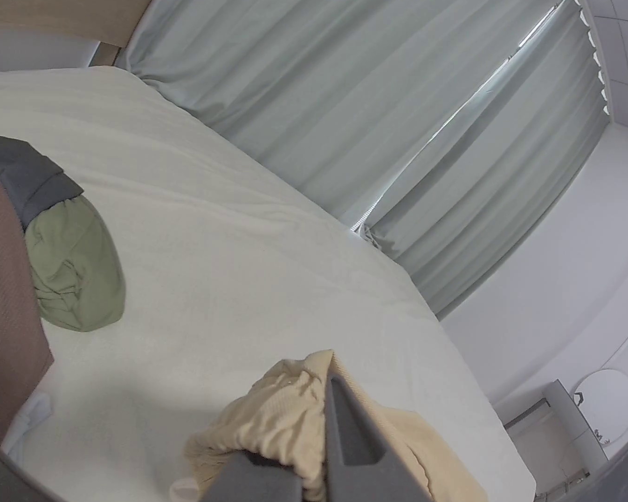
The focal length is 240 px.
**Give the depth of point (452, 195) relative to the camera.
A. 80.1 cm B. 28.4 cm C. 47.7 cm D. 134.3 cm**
D

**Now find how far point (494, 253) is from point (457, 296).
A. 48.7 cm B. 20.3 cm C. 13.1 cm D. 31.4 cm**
A

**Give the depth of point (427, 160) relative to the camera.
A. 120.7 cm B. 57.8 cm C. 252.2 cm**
A

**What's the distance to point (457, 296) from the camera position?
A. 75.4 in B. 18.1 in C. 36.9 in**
A

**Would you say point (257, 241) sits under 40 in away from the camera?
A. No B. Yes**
B

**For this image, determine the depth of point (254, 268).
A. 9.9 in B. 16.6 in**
B

